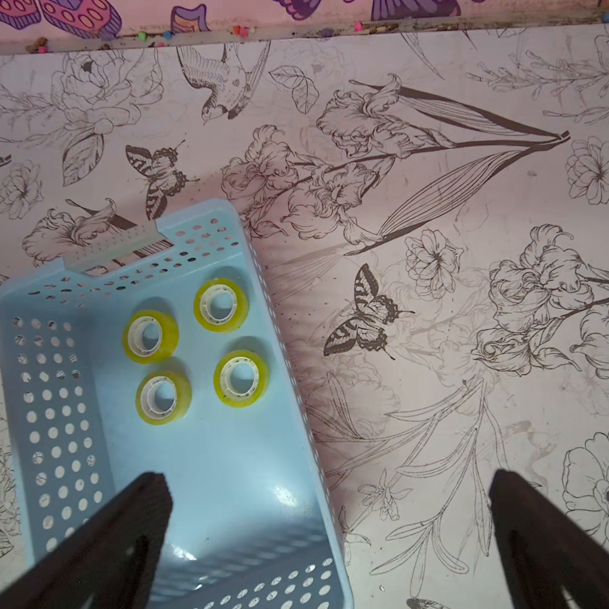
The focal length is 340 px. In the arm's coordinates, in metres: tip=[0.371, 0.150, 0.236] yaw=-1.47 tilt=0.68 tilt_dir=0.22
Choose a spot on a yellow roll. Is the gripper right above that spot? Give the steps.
Yellow roll: at (242, 366)
Spot straight below the gripper: (352, 414)
Offset right in the picture ≈ -0.106 m
Offset up in the picture ≈ 0.039 m
Picture right, in the arm's axes = (cos(yaw), sin(yaw)) = (cos(-1.47), sin(-1.47)) = (0.101, -0.995)
Picture up, in the arm's axes = (-sin(yaw), cos(yaw)) = (0.995, 0.101)
Move = offset right * picture right + offset up * picture up = -0.106 * (0.101, -0.995) + 0.039 * (0.995, 0.101) = (0.028, 0.109) m
Target = tip + move = (0.371, 0.150) + (0.028, 0.109) = (0.399, 0.259) m
Distance to move = sqrt(0.028^2 + 0.109^2) = 0.113 m
Lined up (within 0.02 m)? 0.113 >= 0.02, so no
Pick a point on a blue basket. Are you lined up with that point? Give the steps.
Blue basket: at (252, 548)
Spot straight below the gripper: (352, 414)
Offset right in the picture ≈ -0.088 m
Offset up in the picture ≈ -0.110 m
Picture right, in the arm's axes = (cos(yaw), sin(yaw)) = (cos(-1.47), sin(-1.47)) = (0.101, -0.995)
Picture up, in the arm's axes = (-sin(yaw), cos(yaw)) = (0.995, 0.101)
Move = offset right * picture right + offset up * picture up = -0.088 * (0.101, -0.995) + (-0.110) * (0.995, 0.101) = (-0.118, 0.076) m
Target = tip + move = (0.371, 0.150) + (-0.118, 0.076) = (0.253, 0.226) m
Distance to move = sqrt((-0.118)^2 + 0.076^2) = 0.140 m
Lined up (within 0.02 m)? 0.140 >= 0.02, so no
